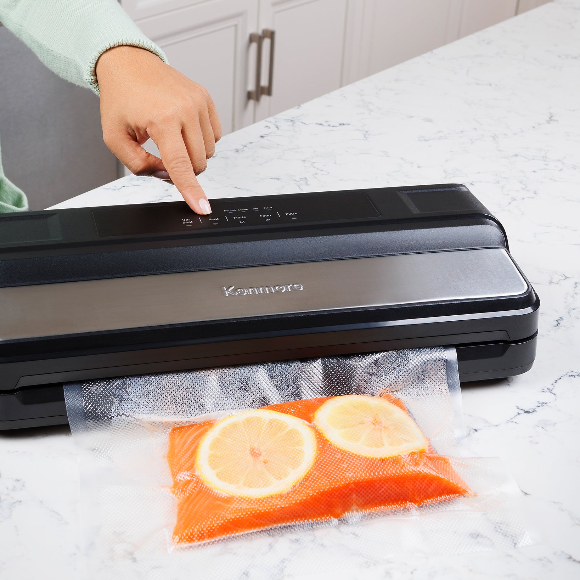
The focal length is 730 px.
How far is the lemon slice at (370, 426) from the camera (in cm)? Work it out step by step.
Edge pixels: (313, 422), (422, 432)
Real size ≈ 8.6 cm
Apparent size = √((422 - 313)² + (432 - 422)²) = 109 px
Depth = focal length · real size / apparent size = 730 · 8.6 / 109 = 57.6 cm
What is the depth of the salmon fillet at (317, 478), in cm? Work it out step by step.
Edge pixels: (172, 536), (468, 486)
Real size ≈ 22.1 cm
Apparent size = √((468 - 172)² + (536 - 486)²) = 300 px
Depth = focal length · real size / apparent size = 730 · 22.1 / 300 = 53.8 cm
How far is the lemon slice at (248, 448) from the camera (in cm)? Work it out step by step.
Edge pixels: (196, 452), (316, 452)
Real size ≈ 9.1 cm
Apparent size = 316 - 196 = 120 px
Depth = focal length · real size / apparent size = 730 · 9.1 / 120 = 55.4 cm
